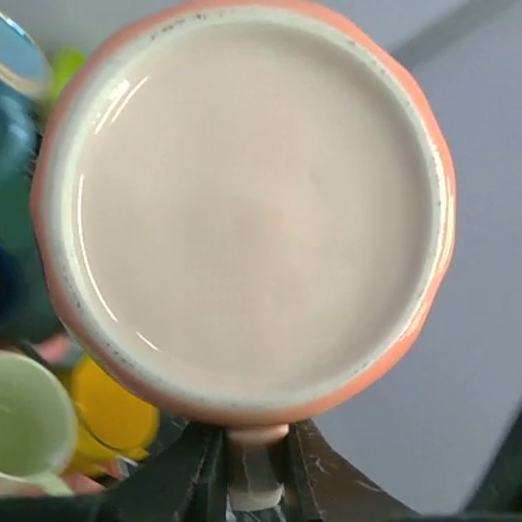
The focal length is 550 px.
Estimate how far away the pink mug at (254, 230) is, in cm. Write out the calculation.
Actual size: about 8.3 cm
Endpoints: (76, 77), (400, 356)
Apparent size = sqrt((400 - 76)^2 + (356 - 77)^2) = 428 px
Depth = focal length * actual size / apparent size = 550 * 8.3 / 428 = 10.7 cm
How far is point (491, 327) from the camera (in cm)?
80.9
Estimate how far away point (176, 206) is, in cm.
10.5
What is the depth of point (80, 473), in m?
0.472
